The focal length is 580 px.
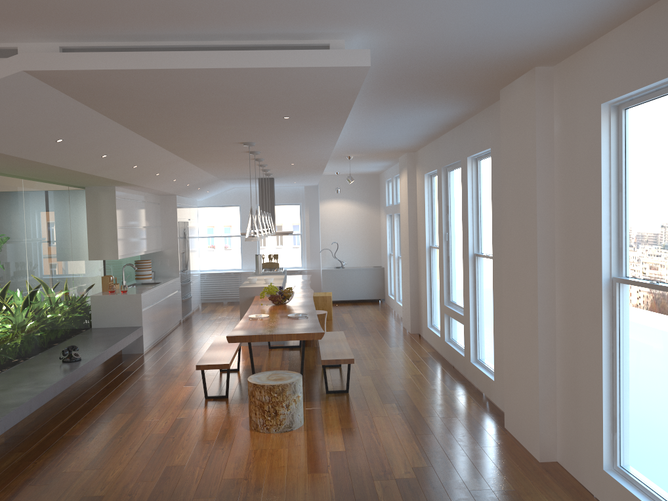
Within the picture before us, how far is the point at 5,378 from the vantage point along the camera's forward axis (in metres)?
5.29

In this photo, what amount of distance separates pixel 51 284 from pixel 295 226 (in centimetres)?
699

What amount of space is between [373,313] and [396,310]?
0.44 metres

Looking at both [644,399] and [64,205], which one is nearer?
[644,399]

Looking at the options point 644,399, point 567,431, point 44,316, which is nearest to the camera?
point 644,399

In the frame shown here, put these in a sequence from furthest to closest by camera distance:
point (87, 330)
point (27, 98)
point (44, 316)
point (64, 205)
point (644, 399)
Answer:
point (87, 330), point (64, 205), point (44, 316), point (27, 98), point (644, 399)

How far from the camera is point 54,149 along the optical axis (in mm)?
4622

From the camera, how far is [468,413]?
5088 mm

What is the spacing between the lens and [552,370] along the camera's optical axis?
13.1ft

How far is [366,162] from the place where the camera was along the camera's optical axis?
9856 mm

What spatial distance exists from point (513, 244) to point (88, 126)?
10.9 feet

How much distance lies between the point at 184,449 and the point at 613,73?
386 centimetres

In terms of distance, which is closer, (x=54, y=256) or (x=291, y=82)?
(x=291, y=82)

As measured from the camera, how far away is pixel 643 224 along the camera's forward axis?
3140 millimetres

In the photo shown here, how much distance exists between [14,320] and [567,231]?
5.15 meters

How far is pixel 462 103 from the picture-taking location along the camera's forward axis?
506 centimetres

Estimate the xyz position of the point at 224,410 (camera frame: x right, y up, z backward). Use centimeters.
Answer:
(-101, -147, -536)

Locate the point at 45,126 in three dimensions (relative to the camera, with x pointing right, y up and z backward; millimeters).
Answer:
(-1982, 850, -3999)

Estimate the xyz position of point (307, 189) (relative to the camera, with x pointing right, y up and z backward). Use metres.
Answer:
(-0.59, 1.36, -12.90)

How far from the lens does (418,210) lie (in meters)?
8.52

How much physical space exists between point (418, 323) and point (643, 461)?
18.4ft

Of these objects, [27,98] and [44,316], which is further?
[44,316]

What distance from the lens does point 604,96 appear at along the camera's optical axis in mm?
3280
